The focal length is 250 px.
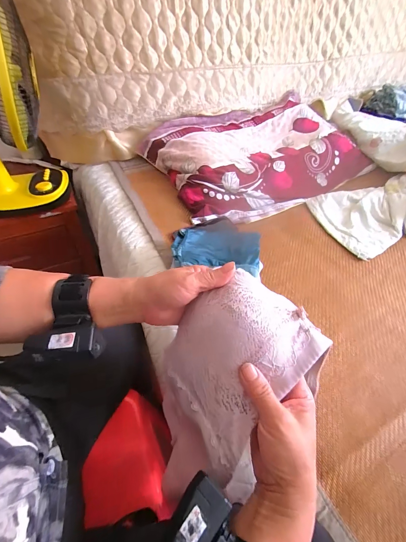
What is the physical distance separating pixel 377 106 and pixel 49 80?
1.23 meters

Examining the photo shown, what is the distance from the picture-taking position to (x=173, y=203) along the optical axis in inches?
27.60

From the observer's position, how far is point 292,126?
2.791 feet

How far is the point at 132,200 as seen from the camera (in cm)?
69.5

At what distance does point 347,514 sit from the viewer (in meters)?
0.29

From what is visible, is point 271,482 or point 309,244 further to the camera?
point 309,244

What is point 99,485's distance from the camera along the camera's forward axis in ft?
1.13

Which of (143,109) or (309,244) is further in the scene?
(143,109)

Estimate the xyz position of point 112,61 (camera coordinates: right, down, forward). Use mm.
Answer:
(-244, -561, 679)

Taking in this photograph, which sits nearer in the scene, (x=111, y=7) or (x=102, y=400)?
(x=102, y=400)

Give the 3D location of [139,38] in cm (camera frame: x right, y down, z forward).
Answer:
(-17.2, -63.1, 68.7)

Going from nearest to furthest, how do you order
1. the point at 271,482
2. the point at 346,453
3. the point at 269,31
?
the point at 271,482
the point at 346,453
the point at 269,31

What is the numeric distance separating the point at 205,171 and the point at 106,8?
1.551ft

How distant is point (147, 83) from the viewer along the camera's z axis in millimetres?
749

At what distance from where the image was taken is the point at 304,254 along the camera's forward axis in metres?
0.59

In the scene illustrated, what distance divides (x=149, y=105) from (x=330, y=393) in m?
0.86

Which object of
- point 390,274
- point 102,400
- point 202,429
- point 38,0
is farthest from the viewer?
point 38,0

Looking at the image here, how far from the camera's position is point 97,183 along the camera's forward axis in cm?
76.4

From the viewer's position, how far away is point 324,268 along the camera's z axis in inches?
22.07

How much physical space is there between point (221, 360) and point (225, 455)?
9.0 centimetres

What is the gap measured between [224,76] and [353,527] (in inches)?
42.45

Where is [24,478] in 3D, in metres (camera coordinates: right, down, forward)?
(-0.114, 0.132, 0.161)

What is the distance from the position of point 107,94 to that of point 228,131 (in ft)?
1.20
